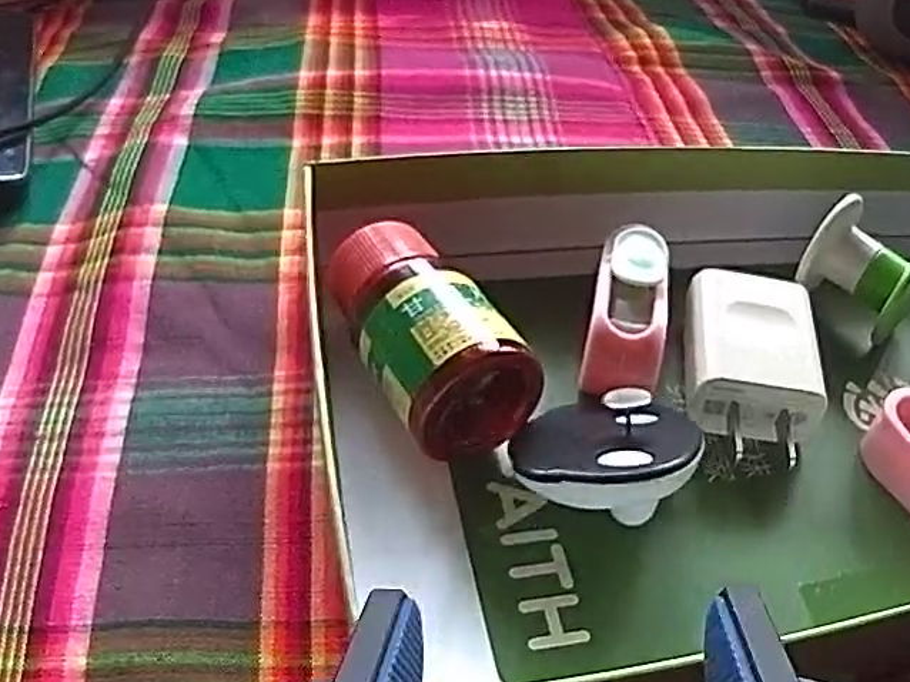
Would pulling the green-and-white spool to the left bring it closer to the centre of the photo?
=> yes
In a photo editor, should I drag the red-capped bottle at [440, 353] left or right to bring it horizontally closer to the green-and-white spool?
=> right
Tracing a straight line with your finger from the red-capped bottle at [440, 353] toward the white plug charger, do you move right or left?
=> right
